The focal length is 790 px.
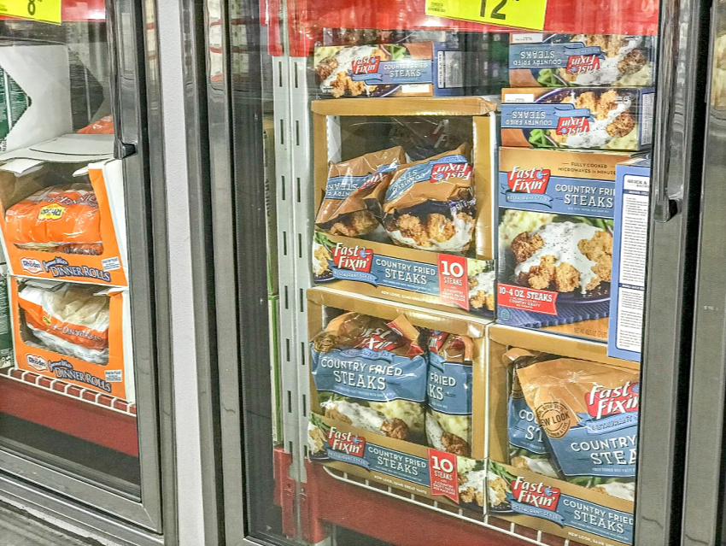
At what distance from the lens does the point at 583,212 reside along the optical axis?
3.81ft

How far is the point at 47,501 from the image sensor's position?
71.2 inches

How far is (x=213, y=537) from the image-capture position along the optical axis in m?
1.58

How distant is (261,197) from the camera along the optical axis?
144cm

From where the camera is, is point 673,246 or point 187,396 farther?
point 187,396

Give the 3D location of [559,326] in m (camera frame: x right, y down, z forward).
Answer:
(0.30, 0.08, 1.22)

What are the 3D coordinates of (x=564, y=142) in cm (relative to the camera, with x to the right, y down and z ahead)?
(29, -19, 116)

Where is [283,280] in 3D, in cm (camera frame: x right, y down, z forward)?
(-15, 1, 148)

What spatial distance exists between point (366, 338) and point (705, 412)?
0.63 meters

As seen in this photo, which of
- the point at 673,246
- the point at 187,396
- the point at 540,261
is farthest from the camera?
the point at 187,396

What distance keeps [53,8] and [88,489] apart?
3.34ft

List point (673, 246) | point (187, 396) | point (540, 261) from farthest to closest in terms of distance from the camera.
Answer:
1. point (187, 396)
2. point (540, 261)
3. point (673, 246)

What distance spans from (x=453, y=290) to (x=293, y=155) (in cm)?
38

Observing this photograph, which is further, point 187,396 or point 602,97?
point 187,396

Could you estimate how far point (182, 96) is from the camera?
4.67 feet

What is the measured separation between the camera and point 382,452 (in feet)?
4.75

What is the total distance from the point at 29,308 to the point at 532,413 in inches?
47.8

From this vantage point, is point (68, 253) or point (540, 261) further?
point (68, 253)

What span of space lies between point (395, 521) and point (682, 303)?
70cm

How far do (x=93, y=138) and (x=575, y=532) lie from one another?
4.09 feet

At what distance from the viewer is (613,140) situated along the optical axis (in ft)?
3.65

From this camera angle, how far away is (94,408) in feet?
5.90

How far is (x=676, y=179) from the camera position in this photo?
1001 mm
